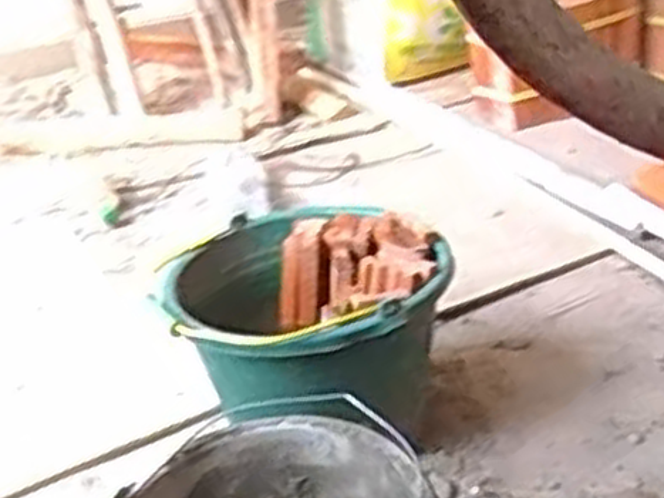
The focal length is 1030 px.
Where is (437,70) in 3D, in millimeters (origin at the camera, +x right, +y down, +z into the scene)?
(238, -395, 2320)

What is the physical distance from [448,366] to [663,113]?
1005 millimetres

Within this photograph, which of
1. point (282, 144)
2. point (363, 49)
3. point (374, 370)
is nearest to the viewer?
point (374, 370)

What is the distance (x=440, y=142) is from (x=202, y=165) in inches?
18.56

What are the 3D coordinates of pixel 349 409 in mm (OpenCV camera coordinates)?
(15, 135, 868)

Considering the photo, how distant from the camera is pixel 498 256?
1.704 m

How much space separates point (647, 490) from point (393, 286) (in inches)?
14.03

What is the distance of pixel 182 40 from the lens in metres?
2.498

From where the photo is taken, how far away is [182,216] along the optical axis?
1902 mm

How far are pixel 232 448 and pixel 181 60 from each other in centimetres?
171.3

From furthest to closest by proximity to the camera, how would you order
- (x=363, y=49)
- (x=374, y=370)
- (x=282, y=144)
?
(x=363, y=49) > (x=282, y=144) > (x=374, y=370)

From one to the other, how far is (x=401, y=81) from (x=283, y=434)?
5.108 feet

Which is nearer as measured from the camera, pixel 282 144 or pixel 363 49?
pixel 282 144

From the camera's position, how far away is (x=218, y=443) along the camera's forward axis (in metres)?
0.901

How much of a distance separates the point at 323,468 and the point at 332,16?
179.9 cm

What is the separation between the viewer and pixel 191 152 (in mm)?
2095

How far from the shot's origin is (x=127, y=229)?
70.98 inches

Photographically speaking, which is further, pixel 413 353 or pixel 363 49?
pixel 363 49

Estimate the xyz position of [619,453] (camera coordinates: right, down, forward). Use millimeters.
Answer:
(330, 234, 1140)

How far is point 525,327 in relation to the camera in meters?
1.433

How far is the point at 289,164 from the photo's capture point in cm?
203.6

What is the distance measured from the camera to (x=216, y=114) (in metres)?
2.257
